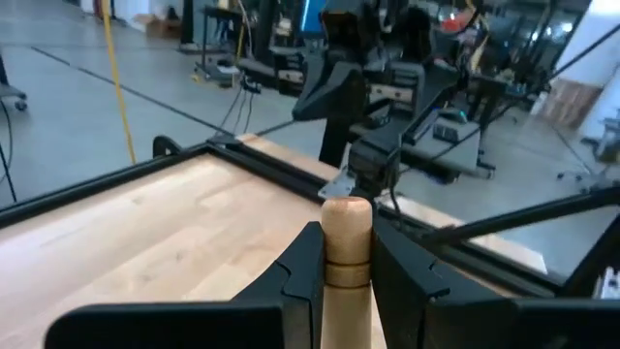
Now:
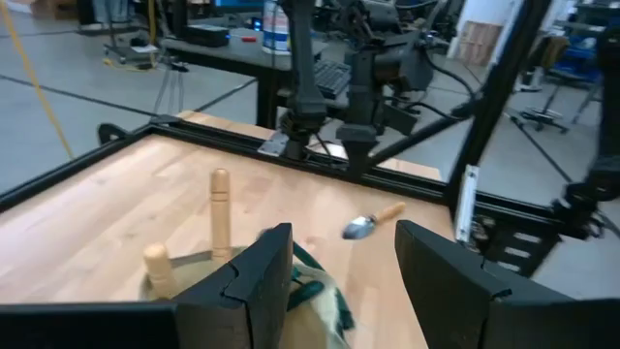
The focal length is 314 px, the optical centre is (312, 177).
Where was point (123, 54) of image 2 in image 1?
[209, 72]
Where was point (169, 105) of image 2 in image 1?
[235, 124]
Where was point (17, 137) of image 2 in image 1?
[103, 133]
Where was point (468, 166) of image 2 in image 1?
[608, 271]
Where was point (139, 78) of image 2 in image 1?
[217, 94]
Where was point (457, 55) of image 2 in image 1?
[542, 113]
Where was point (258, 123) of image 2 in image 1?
[321, 158]
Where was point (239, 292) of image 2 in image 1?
on the gripper
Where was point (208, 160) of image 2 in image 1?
[260, 194]
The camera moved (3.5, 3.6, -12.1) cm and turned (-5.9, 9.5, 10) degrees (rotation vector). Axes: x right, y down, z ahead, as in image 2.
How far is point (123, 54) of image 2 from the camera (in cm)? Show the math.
Same point in image 1: (209, 72)
Lens distortion: small
Corrected for the turn = (209, 72) rotated by (5.9, -9.5, -10) degrees = (120, 52)
Shift in x = 120 - 123 = -3 px, too small to triangulate
Depth by eye ≈ 420.6 cm
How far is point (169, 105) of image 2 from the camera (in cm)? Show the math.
Same point in image 1: (235, 124)
Lens distortion: small
Corrected for the turn = (235, 124) rotated by (5.9, -9.5, -10) degrees = (163, 106)
Shift in x = 163 - 169 = -6 px, too small to triangulate
Depth by eye ≈ 318.9 cm
